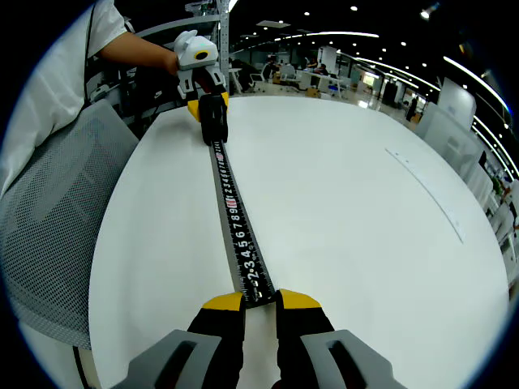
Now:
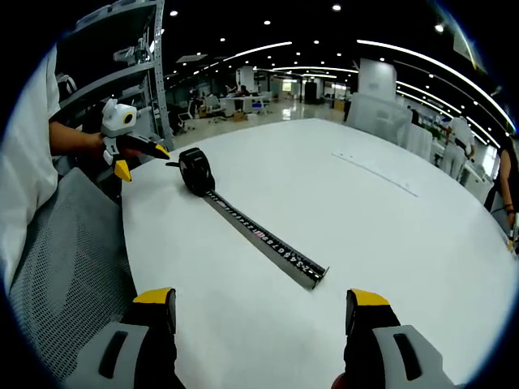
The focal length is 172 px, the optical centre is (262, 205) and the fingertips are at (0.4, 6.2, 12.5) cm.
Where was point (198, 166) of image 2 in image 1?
[212, 110]
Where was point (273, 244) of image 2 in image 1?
[237, 222]
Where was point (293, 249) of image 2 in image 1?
[255, 239]
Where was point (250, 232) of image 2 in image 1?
[222, 197]
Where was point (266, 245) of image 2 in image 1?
[228, 220]
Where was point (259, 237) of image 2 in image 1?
[227, 206]
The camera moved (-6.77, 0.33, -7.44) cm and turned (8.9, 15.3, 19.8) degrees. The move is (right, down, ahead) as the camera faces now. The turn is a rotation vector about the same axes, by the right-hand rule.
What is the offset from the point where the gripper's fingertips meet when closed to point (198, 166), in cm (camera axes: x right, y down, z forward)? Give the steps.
Same point in image 1: (212, 110)
Lens distortion: too large to triangulate
Estimated depth ≈ 30.8 cm
Right of the camera ≈ -12.2 cm
Down from the camera ≈ -7.5 cm
From the fingertips = (right, down, depth) − fingertips = (-12.2, -7.5, 30.8) − (0.4, 6.2, 12.5) = (-12.6, -13.7, 18.3) cm
Between the fingers? no
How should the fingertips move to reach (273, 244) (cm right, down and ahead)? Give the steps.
Same point in image 1: (237, 222)
Lens distortion: small
Without the rotation = (237, 222) rotated by (-8.9, -15.3, -19.8) degrees = (199, 268)
Disparity in x = 199 − 273 = -74 px
Pixels from centre = 199 − 262 = -63 px
Depth = (focal length × move right − pixels from centre × move ahead) ÷ disparity = (172 × (-6.77) − (-63) × (-7.44)) ÷ (-74) = (-1164.44 − 468.72) ÷ (-74) = -1633.16 ÷ (-74) = 22.1 cm
Right of the camera = (x − centre x) × depth ÷ focal length = (273 − 262) × 22.1 ÷ 172 = 1.4 cm
Down from the camera = (y − centre y) × depth ÷ focal length = (244 − 205) × 22.1 ÷ 172 = 5.0 cm
From the fingertips = (right, down, depth) − fingertips = (1.4, 5.0, 22.1) − (0.4, 6.2, 12.5) = (1.0, -1.2, 9.6) cm
Between the fingers? no
